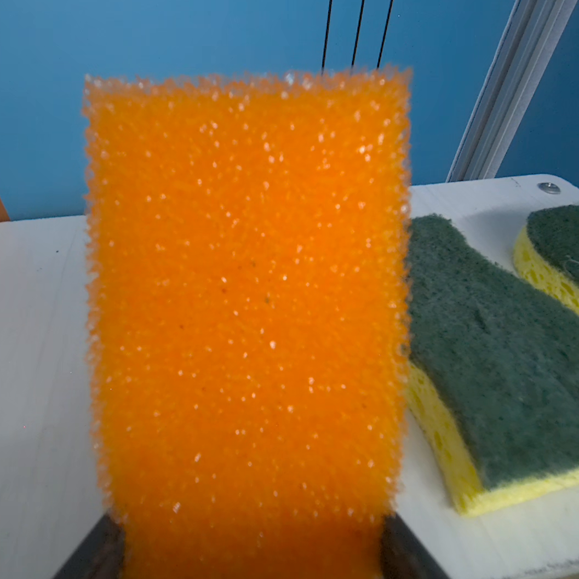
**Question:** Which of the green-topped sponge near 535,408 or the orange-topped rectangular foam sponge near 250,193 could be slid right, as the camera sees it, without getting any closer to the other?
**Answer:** the green-topped sponge

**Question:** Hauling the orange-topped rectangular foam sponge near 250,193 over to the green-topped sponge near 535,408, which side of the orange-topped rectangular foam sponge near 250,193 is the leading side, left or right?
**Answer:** right

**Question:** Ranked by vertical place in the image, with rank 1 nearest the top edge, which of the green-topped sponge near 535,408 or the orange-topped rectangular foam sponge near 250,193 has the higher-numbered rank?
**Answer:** the green-topped sponge

